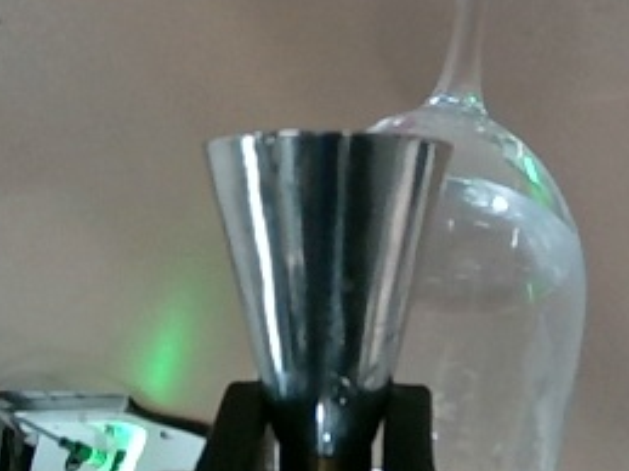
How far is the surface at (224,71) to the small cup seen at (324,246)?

approximately 28.5 cm

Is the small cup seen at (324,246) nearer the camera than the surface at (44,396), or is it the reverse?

the small cup seen at (324,246)

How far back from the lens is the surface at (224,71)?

approximately 41.2 cm

